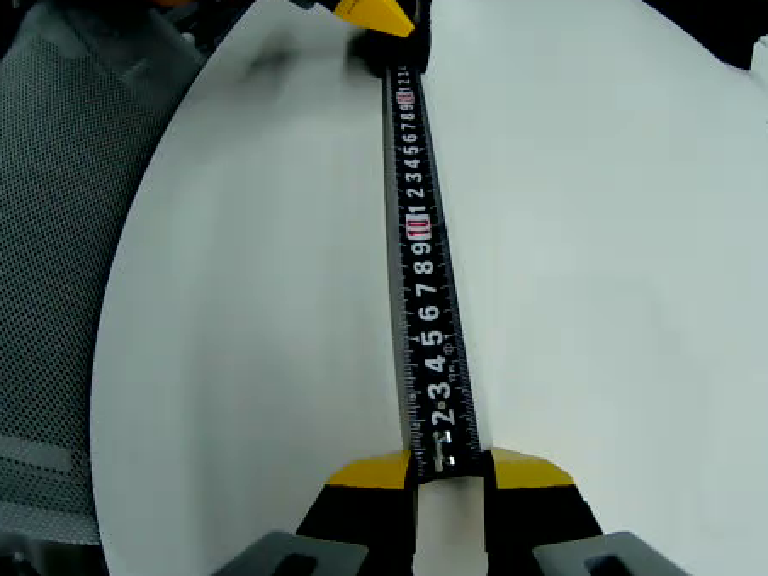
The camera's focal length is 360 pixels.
Q1. Can you estimate how wide the tape measure actually is in centimetres?
A1. Approx. 2.4 cm.

